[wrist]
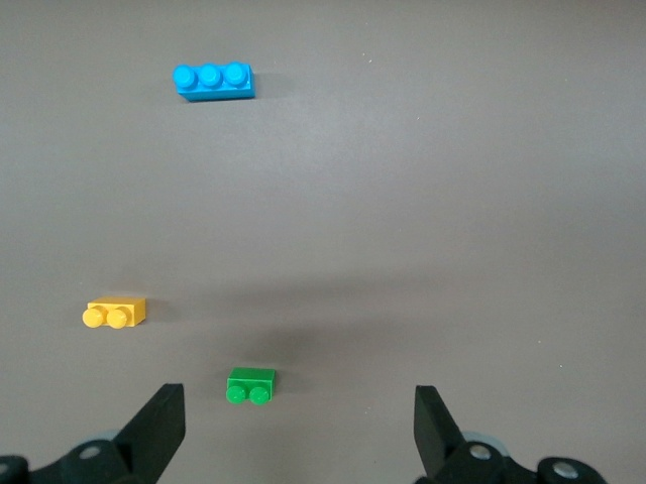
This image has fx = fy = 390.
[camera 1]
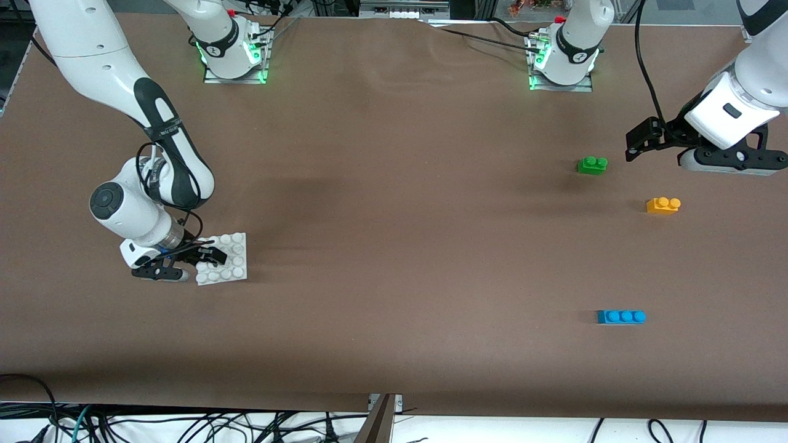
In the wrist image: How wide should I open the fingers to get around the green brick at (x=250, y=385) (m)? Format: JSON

{"estimate_m": 0.064}

